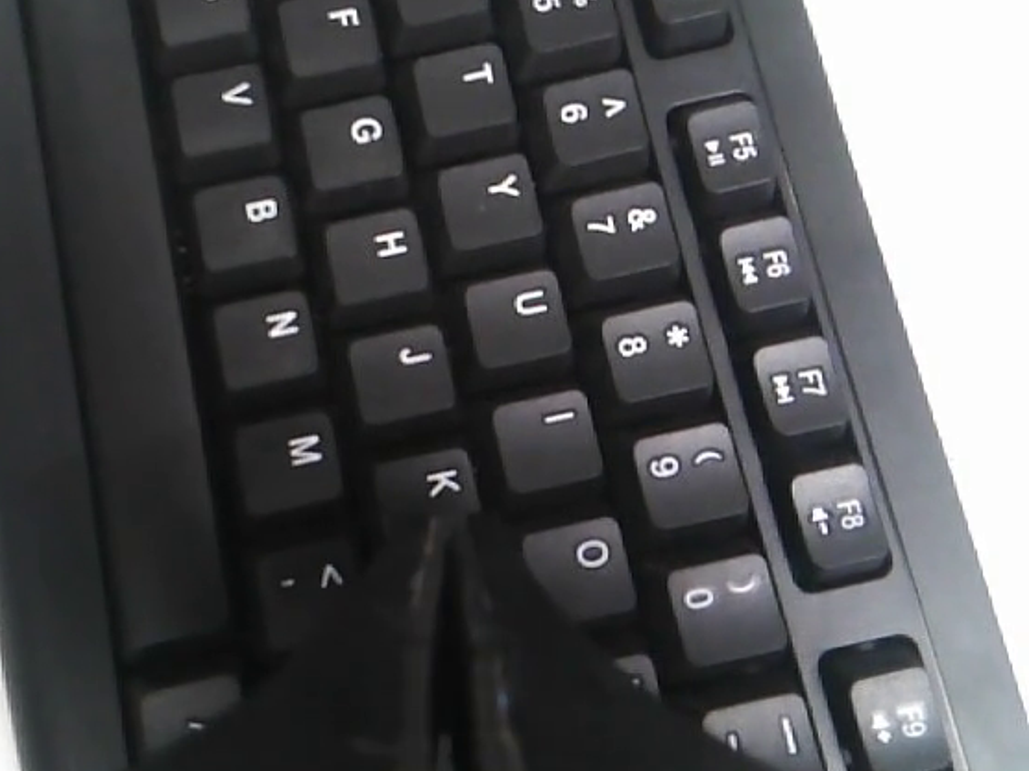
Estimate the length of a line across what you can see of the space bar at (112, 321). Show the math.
Actual size ~ 1.7 cm
Opposite edges: (72, 327), (180, 312)
Size in pixels = sqrt((180 - 72)**2 + (327 - 312)**2) = 109 px
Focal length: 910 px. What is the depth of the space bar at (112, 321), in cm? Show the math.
Distance from the camera = focal length * actual size / size in pixels = 910 * 1.7 / 109 = 14.2 cm
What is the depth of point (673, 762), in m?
0.061
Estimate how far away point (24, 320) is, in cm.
14.1
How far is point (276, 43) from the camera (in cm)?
14.5
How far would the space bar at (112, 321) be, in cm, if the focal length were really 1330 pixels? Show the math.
Distance from the camera = focal length * actual size / size in pixels = 1330 * 1.7 / 109 = 20.7 cm
